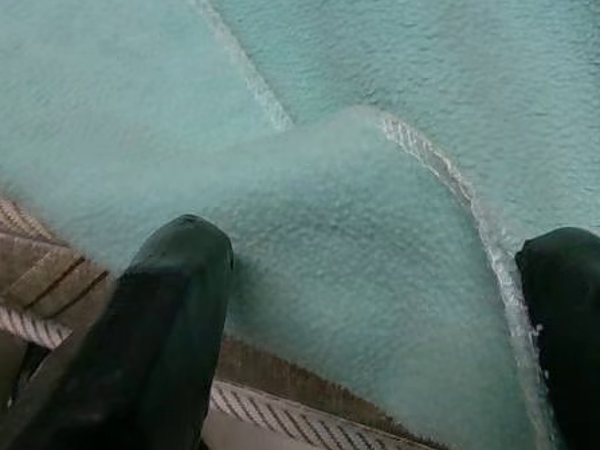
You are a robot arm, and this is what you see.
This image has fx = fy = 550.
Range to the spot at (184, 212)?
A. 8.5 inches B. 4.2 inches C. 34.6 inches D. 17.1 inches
B
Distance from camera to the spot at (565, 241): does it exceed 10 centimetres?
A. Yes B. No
B
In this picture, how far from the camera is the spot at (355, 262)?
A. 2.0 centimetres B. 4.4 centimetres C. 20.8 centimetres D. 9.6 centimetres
D
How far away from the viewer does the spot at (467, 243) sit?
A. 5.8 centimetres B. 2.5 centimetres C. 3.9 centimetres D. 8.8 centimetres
D
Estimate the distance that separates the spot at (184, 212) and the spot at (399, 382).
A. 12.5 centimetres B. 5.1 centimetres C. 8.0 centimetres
B
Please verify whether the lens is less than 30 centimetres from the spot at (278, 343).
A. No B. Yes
B
